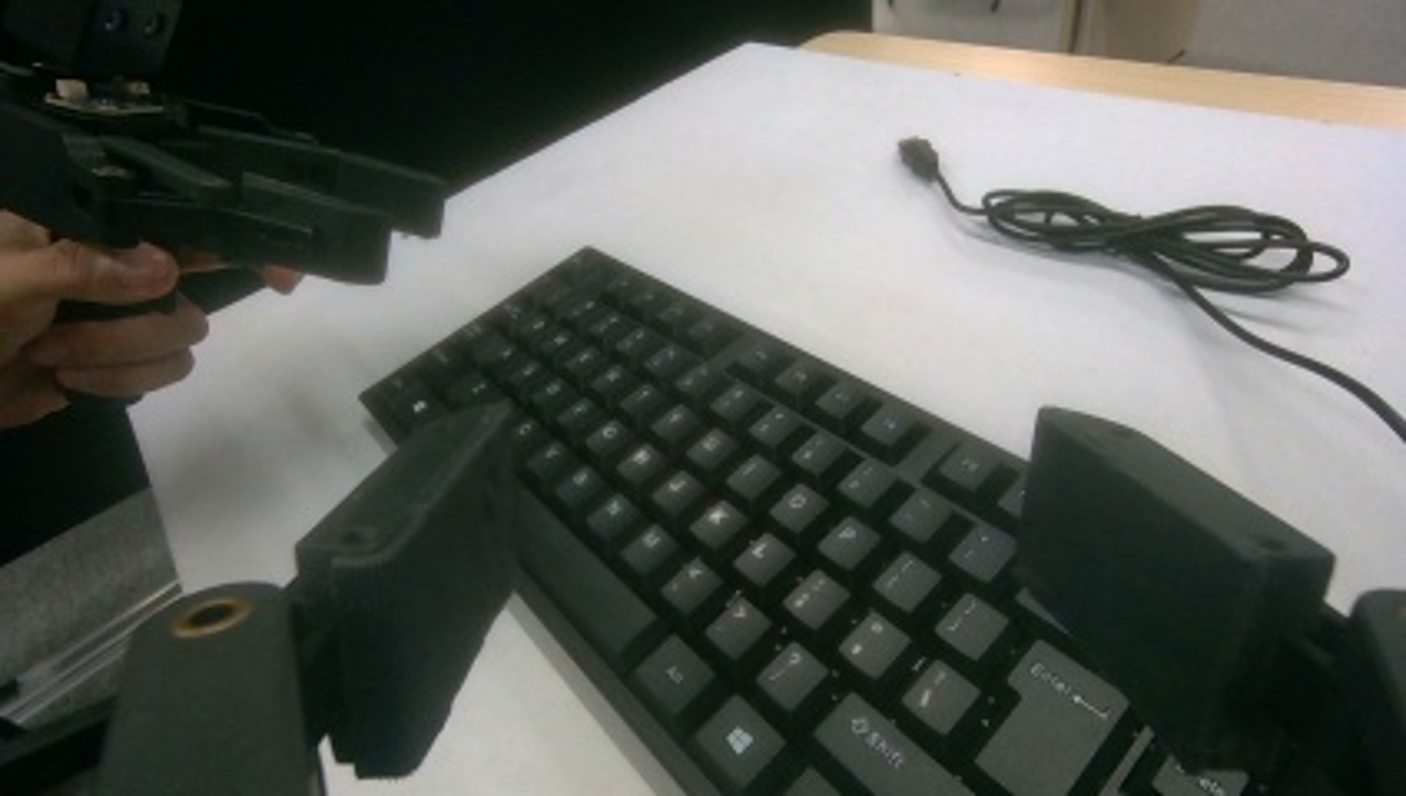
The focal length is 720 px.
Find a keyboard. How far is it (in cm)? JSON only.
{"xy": [767, 522], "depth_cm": 21.1}
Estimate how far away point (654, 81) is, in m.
0.595
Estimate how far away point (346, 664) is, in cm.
6.6
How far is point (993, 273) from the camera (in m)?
0.304
